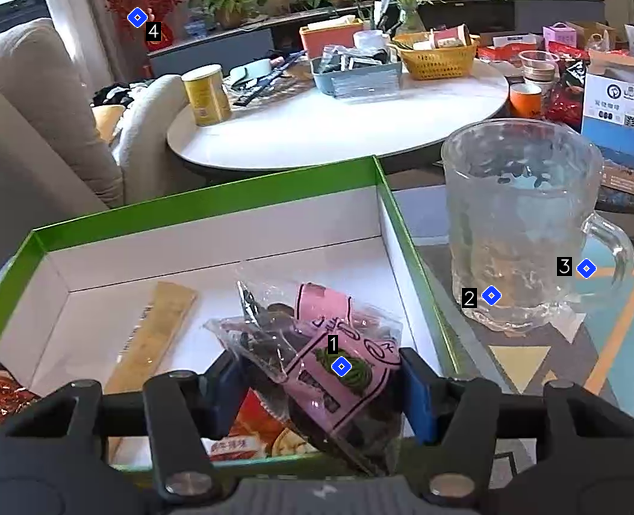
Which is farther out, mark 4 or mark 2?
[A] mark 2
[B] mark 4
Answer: [B]
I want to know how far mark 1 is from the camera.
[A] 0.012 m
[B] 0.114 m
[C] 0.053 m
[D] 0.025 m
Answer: [B]
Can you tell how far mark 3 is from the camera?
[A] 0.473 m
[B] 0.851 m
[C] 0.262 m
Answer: [C]
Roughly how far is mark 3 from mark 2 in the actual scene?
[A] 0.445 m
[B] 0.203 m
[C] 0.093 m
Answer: [C]
